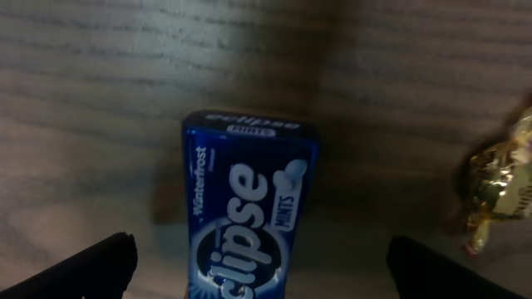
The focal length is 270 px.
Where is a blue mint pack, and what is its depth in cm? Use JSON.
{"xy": [248, 208], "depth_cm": 8.0}
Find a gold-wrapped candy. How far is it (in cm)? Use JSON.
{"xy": [499, 178], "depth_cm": 8.7}
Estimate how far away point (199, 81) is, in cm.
9.0
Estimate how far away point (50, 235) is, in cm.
11.1
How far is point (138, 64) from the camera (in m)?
0.089
